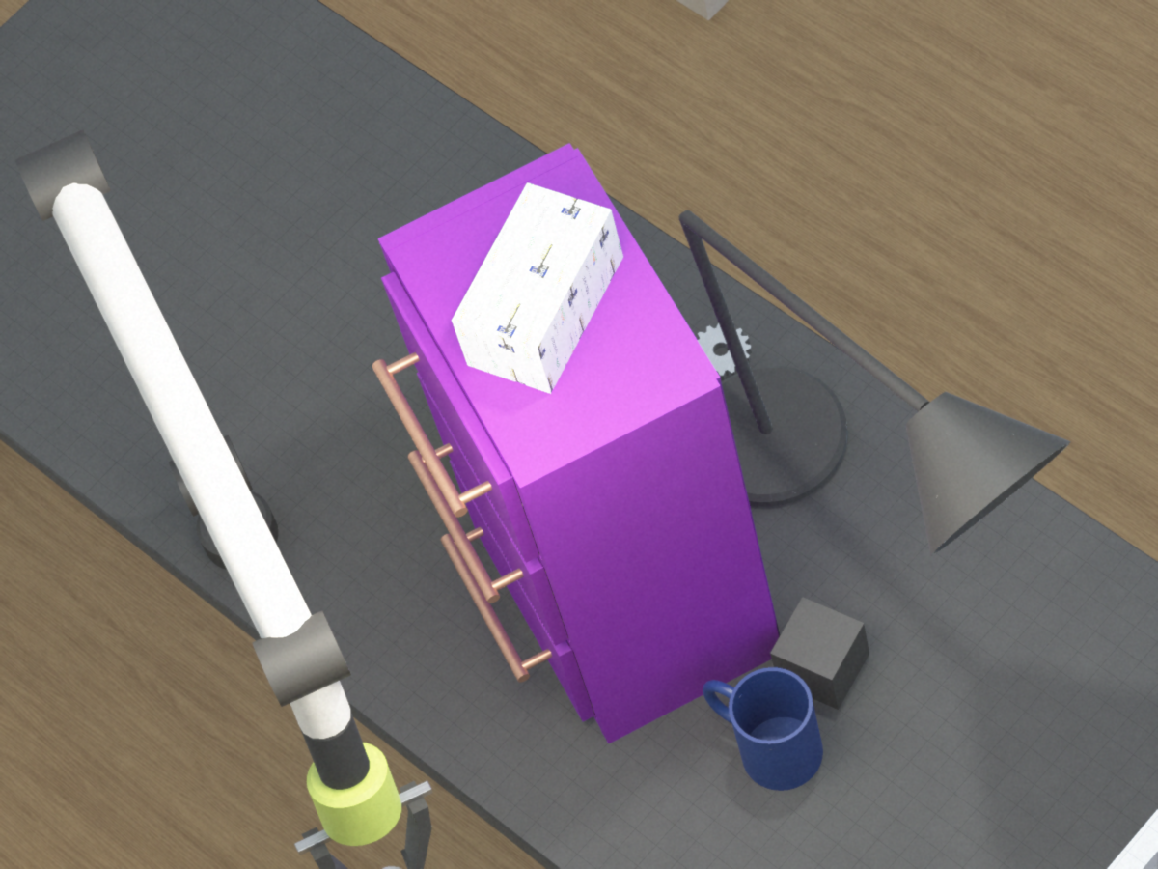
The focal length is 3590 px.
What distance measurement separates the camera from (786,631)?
119.30 inches

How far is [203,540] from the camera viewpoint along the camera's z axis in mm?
3192

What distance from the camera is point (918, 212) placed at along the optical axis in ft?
14.241

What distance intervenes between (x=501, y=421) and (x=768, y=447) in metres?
0.511

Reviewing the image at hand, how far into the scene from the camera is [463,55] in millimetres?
4563

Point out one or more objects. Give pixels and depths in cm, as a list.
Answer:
- mug (771, 726): 304.9 cm
- block (822, 651): 301.6 cm

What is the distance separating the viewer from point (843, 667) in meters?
3.019

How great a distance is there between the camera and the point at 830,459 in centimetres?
315.3

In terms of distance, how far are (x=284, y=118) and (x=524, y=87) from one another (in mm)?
1101

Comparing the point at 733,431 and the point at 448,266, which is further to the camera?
the point at 733,431

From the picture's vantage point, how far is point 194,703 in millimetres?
4158

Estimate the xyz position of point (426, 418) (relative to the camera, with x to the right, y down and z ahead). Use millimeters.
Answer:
(-139, -14, 3259)

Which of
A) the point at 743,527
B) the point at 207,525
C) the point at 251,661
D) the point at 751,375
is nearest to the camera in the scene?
the point at 207,525

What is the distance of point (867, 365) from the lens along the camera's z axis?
2.796 meters

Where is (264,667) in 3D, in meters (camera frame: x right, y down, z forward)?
(-0.230, 0.170, 2.625)

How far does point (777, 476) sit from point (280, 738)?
3.737ft

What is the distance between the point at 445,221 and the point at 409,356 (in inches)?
4.51
